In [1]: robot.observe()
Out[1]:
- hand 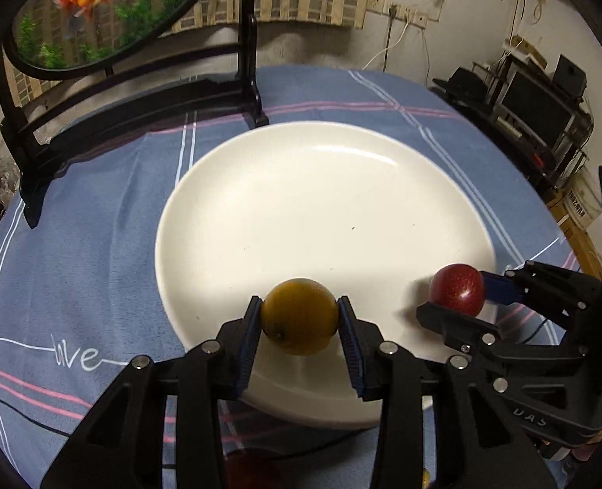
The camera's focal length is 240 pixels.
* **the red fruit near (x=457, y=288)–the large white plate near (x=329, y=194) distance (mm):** 129
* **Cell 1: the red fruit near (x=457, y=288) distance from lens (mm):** 114
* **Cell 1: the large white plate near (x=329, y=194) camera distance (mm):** 203
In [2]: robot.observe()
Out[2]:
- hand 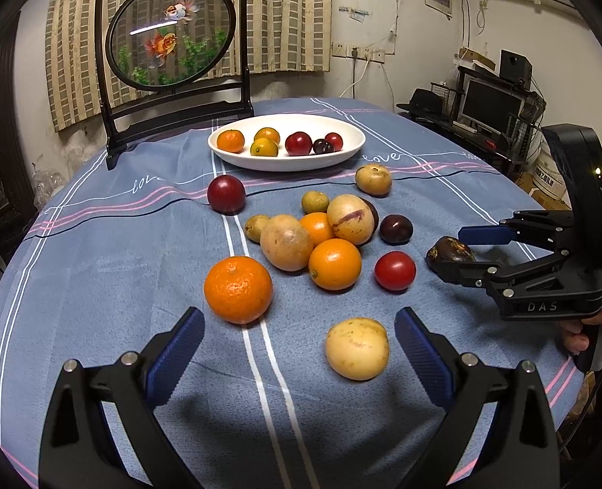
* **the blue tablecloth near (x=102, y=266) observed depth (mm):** 178
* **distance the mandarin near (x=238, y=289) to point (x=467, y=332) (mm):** 169
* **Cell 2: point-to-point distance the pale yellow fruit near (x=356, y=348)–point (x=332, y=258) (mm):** 67
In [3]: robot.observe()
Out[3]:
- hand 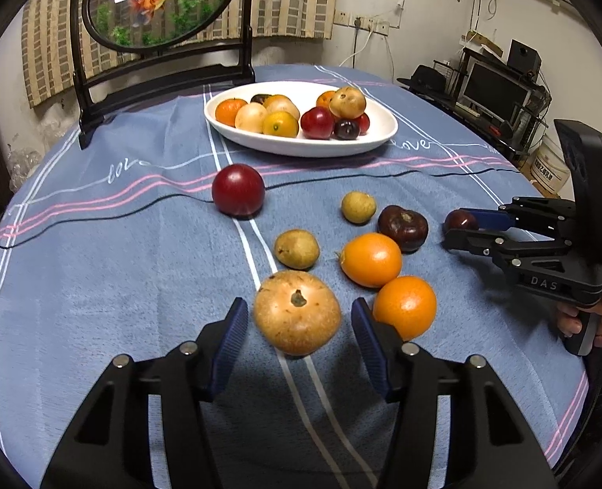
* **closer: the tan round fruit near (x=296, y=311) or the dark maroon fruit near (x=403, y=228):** tan round fruit
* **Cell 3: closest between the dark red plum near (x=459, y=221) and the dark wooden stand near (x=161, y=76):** dark red plum
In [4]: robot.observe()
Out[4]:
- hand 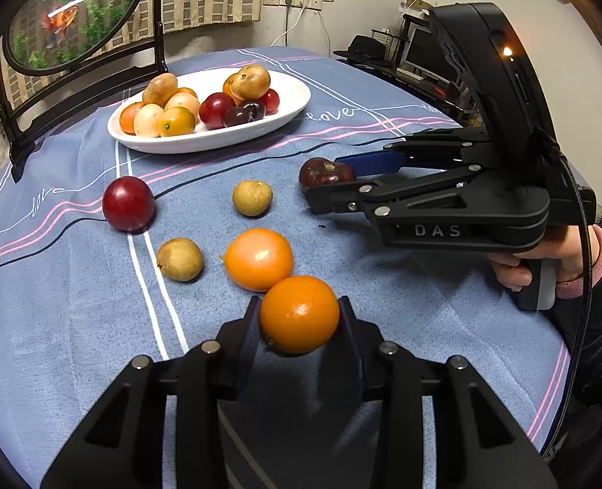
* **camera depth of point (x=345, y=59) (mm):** 1108
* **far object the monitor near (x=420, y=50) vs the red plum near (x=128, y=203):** monitor
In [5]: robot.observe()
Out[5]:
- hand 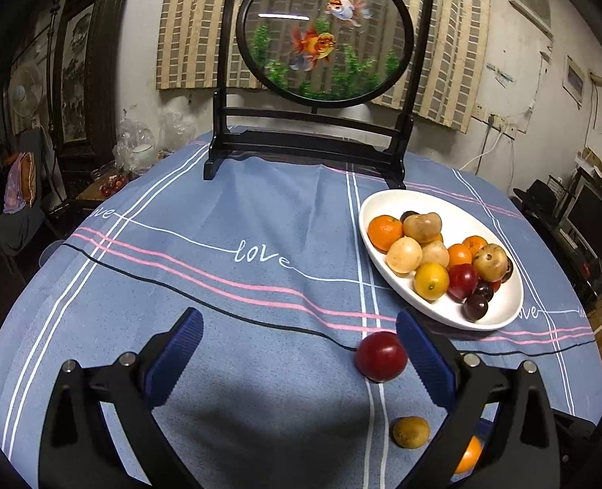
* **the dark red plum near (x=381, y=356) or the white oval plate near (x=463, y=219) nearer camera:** dark red plum
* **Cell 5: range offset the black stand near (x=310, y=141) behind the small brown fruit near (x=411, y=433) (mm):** 301
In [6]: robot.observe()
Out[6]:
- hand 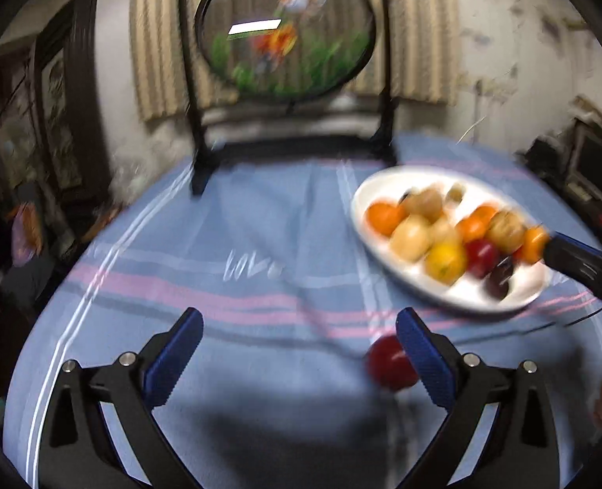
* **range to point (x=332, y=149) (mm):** 401
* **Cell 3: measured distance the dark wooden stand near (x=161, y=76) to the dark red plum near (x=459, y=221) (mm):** 522
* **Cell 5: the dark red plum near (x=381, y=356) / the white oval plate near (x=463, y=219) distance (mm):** 303
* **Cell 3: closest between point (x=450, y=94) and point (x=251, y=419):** point (x=251, y=419)
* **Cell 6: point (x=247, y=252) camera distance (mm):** 238
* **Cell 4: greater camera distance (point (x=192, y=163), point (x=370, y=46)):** point (x=370, y=46)
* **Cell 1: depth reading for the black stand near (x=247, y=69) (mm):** 228
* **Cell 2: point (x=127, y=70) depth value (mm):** 314
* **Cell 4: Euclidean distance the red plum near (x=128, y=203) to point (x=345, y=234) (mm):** 153
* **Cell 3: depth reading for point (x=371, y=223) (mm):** 193
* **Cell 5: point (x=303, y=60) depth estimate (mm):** 315
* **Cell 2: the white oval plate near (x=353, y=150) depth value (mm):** 303
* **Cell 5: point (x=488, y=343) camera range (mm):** 187
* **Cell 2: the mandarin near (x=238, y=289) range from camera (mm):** 137
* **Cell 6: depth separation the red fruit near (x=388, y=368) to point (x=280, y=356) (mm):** 37
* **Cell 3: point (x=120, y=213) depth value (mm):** 171
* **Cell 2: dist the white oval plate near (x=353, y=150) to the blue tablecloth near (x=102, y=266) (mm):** 332
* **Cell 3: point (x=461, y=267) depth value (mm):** 168
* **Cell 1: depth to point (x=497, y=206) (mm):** 222
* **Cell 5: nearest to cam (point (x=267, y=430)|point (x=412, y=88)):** point (x=267, y=430)
